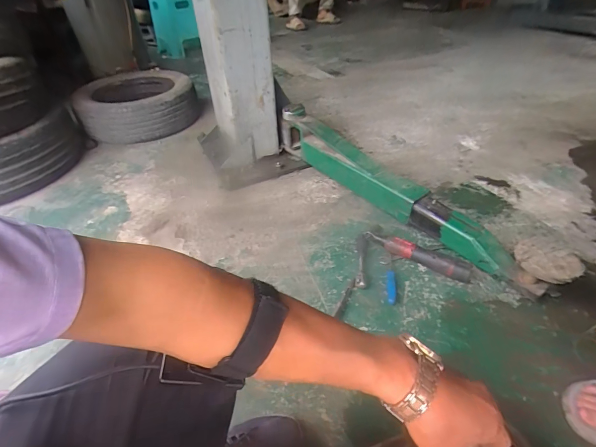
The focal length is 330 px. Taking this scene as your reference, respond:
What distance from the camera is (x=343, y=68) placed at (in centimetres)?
220.4

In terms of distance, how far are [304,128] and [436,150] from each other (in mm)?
554

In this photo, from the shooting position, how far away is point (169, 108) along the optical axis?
57.44 inches

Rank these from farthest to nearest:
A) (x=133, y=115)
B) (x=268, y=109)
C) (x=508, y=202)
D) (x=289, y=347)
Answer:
1. (x=133, y=115)
2. (x=268, y=109)
3. (x=508, y=202)
4. (x=289, y=347)

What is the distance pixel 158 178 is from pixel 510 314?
1.242 m

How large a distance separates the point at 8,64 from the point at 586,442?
5.680ft

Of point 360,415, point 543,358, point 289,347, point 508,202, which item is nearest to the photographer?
point 289,347

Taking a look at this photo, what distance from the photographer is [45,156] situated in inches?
55.17

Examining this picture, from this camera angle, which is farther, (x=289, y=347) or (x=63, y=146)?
(x=63, y=146)

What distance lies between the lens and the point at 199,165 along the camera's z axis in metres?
1.296

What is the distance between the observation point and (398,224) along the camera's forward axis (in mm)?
1021

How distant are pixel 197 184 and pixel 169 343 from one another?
103.9cm

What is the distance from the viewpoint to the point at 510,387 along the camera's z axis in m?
0.662

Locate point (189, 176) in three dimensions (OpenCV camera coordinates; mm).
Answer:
(-405, -178, 1242)

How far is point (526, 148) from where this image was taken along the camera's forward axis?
1.317 metres

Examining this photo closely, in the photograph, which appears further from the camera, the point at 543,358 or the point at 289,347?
the point at 543,358

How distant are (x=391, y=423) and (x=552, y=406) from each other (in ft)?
1.012

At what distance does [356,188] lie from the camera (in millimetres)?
1135

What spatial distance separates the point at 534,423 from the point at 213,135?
1328 millimetres

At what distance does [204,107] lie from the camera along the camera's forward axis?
1.734 meters

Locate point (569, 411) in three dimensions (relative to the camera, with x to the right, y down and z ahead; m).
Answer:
(0.496, 0.344, 0.605)

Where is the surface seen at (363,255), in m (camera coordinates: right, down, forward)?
(0.184, 0.088, 0.925)

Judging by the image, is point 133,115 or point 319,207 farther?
point 133,115
